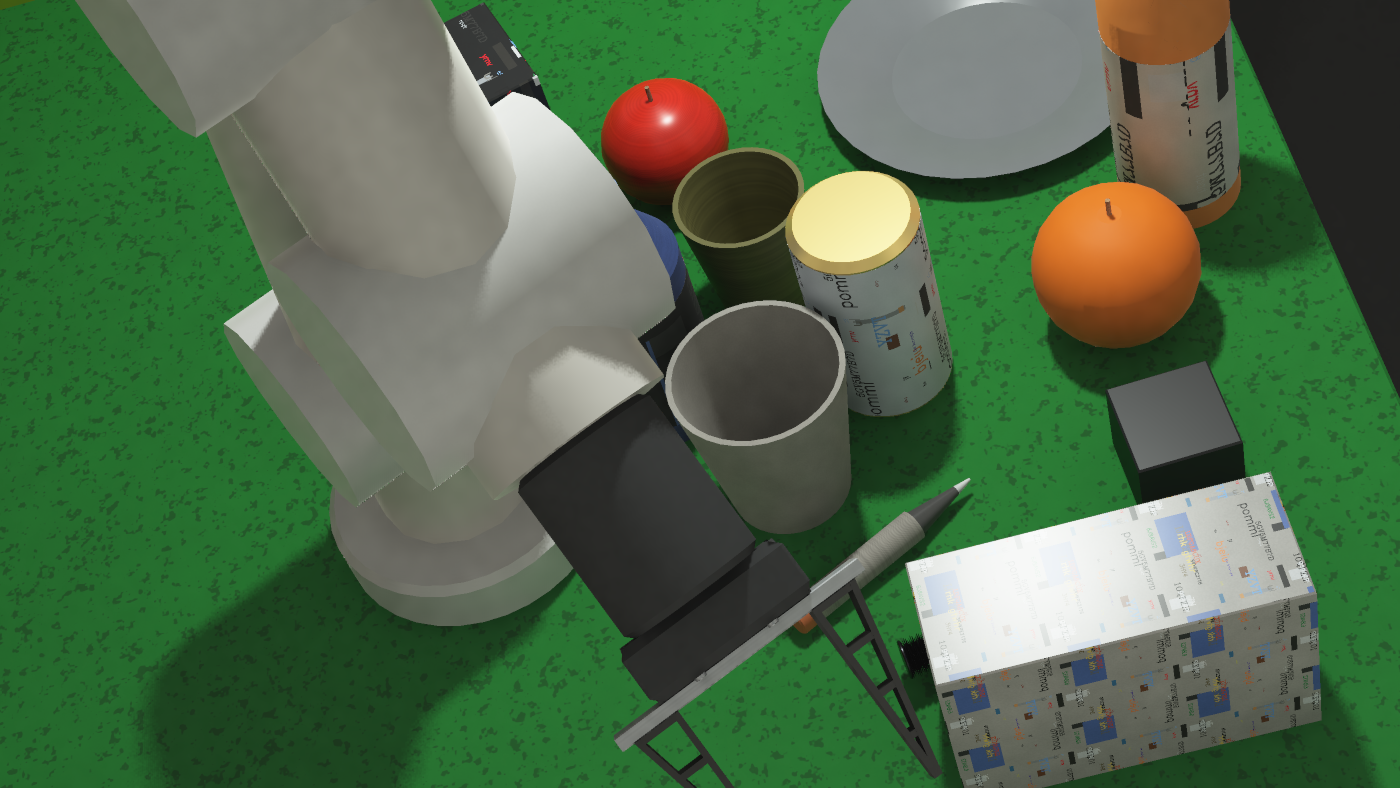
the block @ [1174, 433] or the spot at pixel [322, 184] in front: the spot at pixel [322, 184]
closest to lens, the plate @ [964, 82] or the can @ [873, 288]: the can
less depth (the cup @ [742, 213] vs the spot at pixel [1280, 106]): the cup @ [742, 213]
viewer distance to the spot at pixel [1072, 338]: 122.4 cm
